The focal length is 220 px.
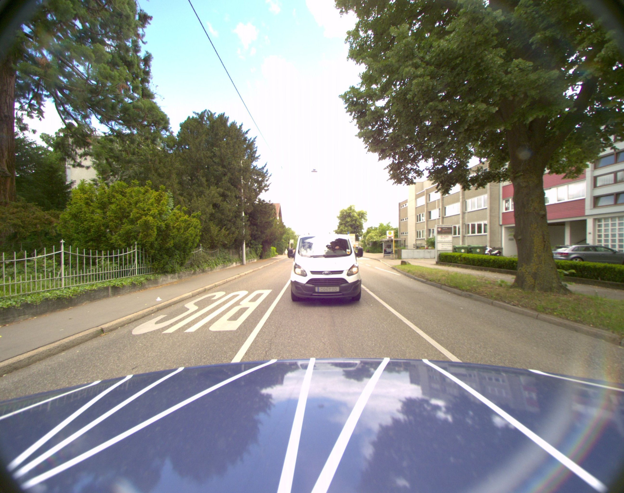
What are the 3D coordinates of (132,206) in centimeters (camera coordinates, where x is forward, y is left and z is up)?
(794, 656, 152)

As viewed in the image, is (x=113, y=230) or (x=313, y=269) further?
(x=113, y=230)

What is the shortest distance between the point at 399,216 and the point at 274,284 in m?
49.6

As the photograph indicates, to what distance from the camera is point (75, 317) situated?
5.27 m

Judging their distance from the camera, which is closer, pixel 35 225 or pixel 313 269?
pixel 313 269

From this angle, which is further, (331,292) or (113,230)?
(113,230)

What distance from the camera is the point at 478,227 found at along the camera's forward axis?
28.2 meters

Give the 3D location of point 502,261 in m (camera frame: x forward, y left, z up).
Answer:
(11.68, -10.09, -0.67)

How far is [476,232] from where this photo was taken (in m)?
28.6

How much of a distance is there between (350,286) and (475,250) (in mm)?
25741

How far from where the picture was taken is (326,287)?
5.50 m

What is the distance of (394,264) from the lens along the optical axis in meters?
20.2

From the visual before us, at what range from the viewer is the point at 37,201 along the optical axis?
16115mm

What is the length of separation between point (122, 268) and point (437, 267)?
709 inches

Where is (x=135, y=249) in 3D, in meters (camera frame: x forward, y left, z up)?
(7.78, 6.32, -0.04)

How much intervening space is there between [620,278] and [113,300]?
1618 cm

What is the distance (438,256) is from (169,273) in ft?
58.9

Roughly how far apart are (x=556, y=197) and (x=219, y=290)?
2882 cm

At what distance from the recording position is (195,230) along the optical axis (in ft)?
32.5

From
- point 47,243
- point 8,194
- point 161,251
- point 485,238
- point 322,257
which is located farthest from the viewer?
point 485,238

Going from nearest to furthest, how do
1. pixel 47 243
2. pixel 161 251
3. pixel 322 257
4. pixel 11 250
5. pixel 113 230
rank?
1. pixel 322 257
2. pixel 113 230
3. pixel 161 251
4. pixel 11 250
5. pixel 47 243

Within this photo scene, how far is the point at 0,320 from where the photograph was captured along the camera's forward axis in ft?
13.9

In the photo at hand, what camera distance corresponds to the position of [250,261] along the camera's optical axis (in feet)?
68.0
